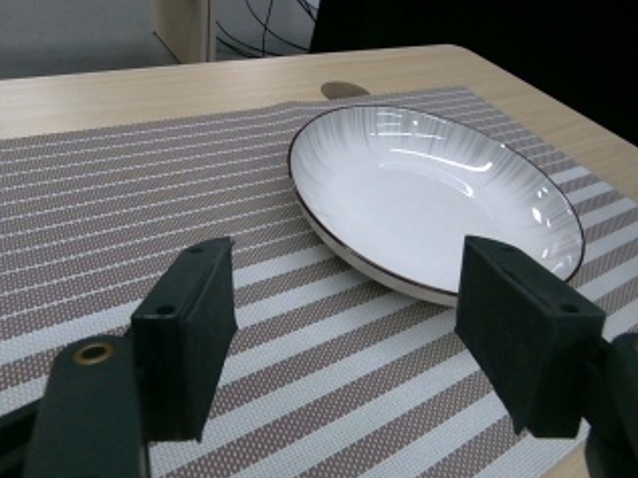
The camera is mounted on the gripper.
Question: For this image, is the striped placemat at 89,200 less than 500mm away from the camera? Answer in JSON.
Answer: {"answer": true}

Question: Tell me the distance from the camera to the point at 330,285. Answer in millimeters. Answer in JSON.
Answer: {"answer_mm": 236}

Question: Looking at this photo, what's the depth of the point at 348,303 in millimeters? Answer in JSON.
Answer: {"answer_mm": 230}

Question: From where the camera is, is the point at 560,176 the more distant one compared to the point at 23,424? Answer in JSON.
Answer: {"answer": true}

